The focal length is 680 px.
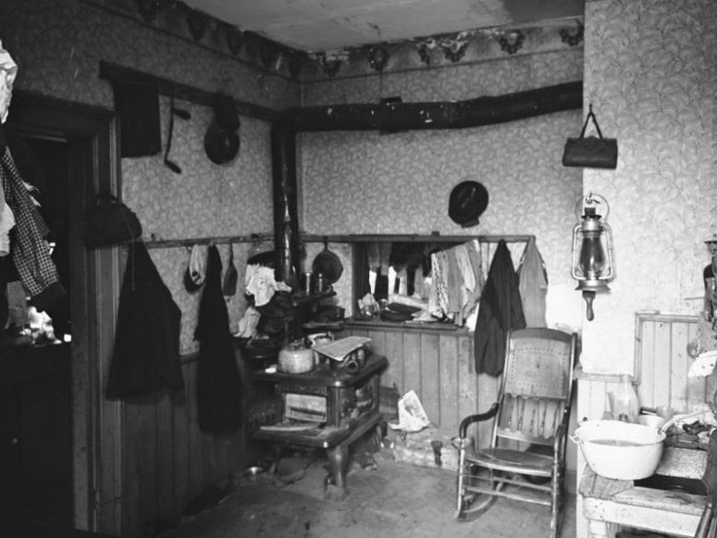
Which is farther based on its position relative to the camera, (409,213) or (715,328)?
(409,213)

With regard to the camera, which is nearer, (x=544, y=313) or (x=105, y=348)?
(x=105, y=348)

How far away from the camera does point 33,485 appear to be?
4785mm

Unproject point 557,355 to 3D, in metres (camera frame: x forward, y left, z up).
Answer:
(4.88, -1.40, -0.61)

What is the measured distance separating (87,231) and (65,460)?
215cm

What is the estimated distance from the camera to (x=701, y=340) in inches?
118

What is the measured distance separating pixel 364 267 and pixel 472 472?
2.02m

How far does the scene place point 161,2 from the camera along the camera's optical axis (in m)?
4.36

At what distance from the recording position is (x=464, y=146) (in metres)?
5.55

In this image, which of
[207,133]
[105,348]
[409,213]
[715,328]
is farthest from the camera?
[409,213]

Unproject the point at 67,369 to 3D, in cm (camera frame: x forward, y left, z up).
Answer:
(500, 217, -75)

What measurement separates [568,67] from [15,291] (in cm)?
447

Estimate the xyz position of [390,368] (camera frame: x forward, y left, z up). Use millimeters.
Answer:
(5838, -274, -843)

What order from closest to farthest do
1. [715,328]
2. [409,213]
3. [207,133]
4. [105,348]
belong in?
[715,328], [105,348], [207,133], [409,213]

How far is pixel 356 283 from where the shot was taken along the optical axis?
6118 millimetres

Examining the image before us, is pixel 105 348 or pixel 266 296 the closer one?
pixel 105 348

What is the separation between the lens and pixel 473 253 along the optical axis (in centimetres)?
550

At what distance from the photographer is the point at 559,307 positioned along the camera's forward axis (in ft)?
17.2

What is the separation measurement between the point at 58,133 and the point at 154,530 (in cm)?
251

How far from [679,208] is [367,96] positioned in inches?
117

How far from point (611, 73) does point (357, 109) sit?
7.19 ft

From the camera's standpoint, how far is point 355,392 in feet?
17.3

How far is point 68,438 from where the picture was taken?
14.7 feet
